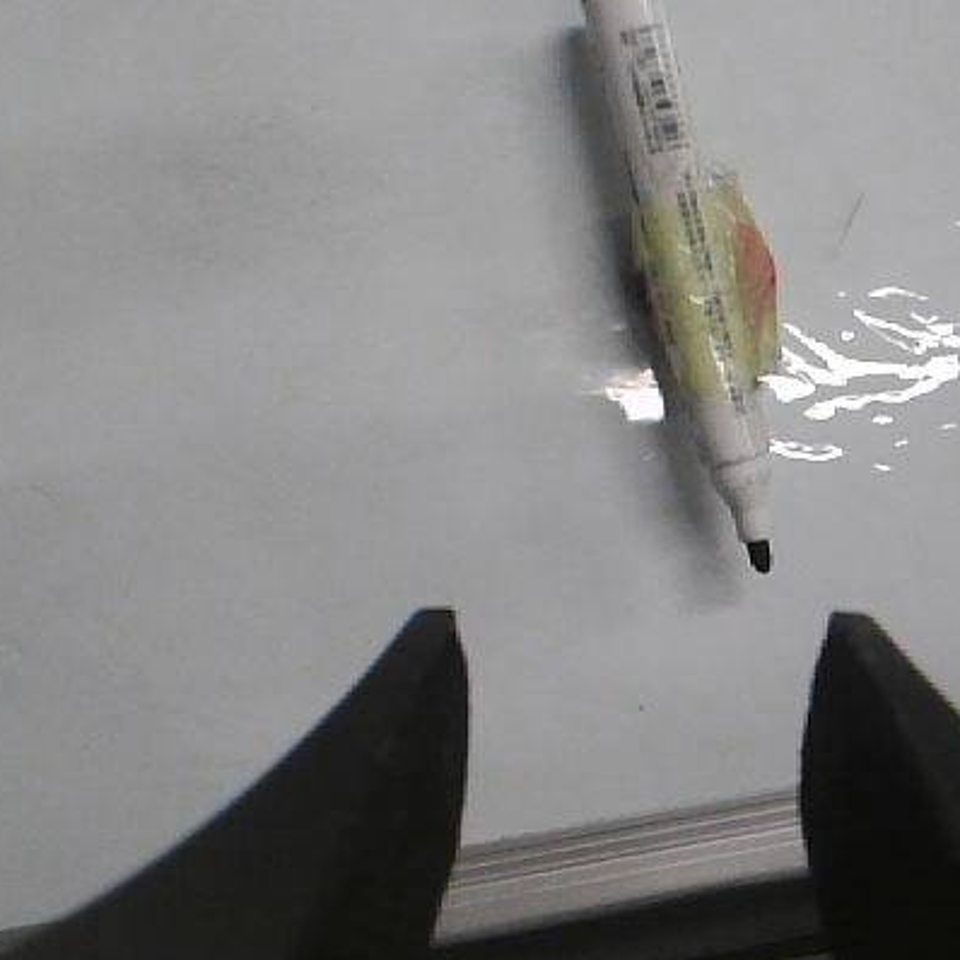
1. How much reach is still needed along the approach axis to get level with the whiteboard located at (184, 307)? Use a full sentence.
The approach depth from the fingertips to the whiteboard located at (184, 307) is about 0.143 m.
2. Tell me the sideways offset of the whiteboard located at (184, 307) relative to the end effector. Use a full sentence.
Compared with the fingertips, the whiteboard located at (184, 307) sits off to the side by 0.094 m left.
